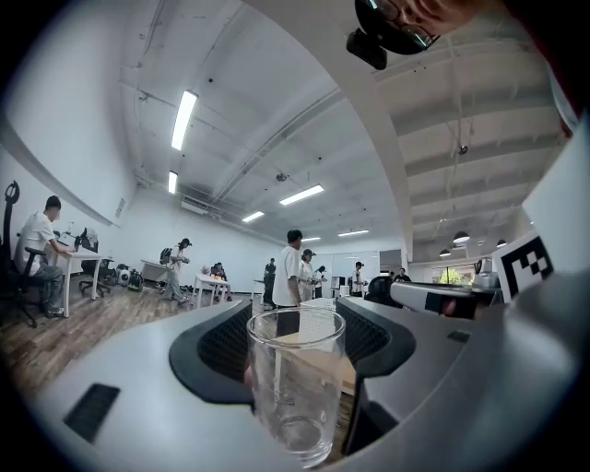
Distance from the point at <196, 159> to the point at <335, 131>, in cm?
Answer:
325.7
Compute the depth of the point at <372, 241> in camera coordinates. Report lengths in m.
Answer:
5.427
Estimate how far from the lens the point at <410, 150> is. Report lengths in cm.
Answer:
222.5
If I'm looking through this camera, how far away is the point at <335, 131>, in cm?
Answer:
223.4
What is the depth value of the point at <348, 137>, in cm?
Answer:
232.7
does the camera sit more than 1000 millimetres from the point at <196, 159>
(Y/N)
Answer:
Y
